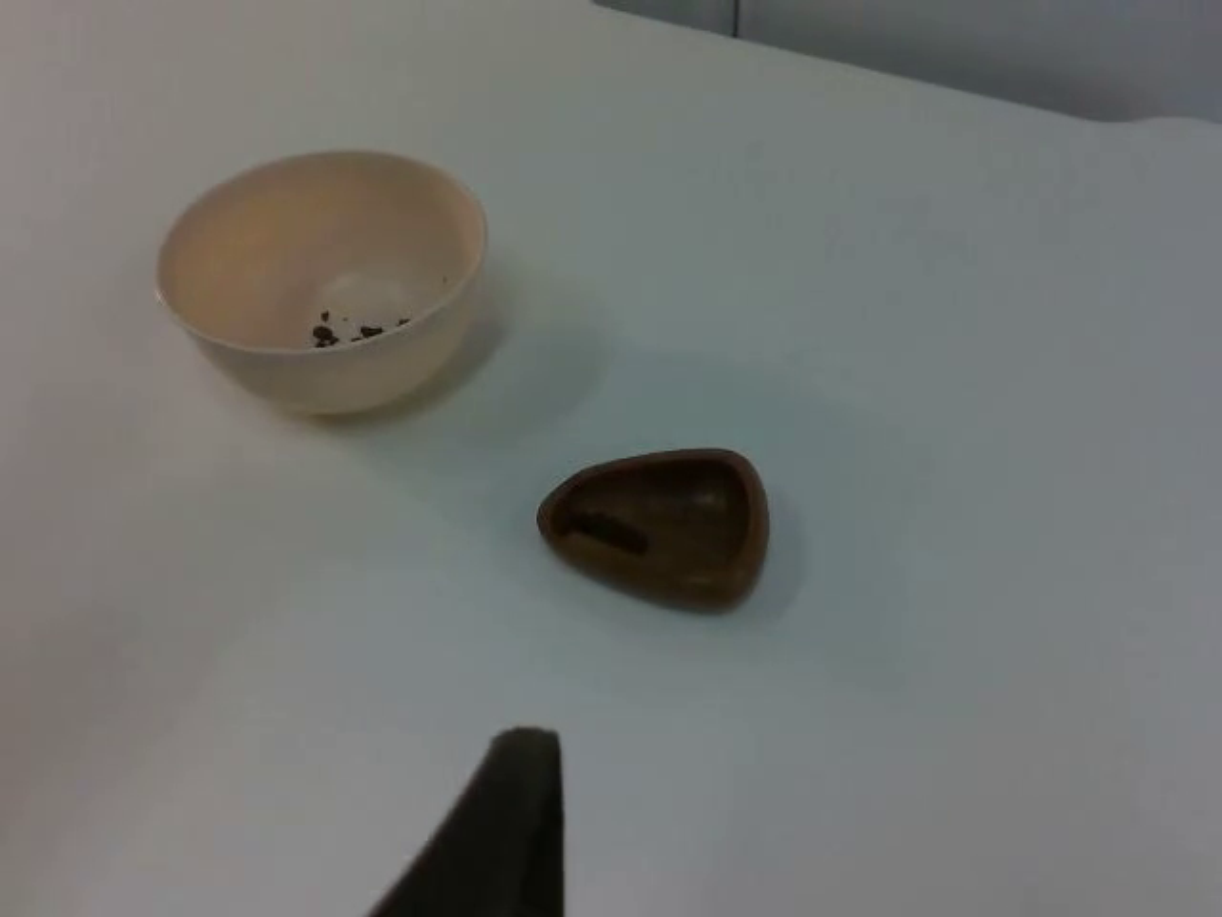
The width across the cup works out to 64mm.
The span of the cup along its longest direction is 94mm.
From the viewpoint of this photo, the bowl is 486mm away.
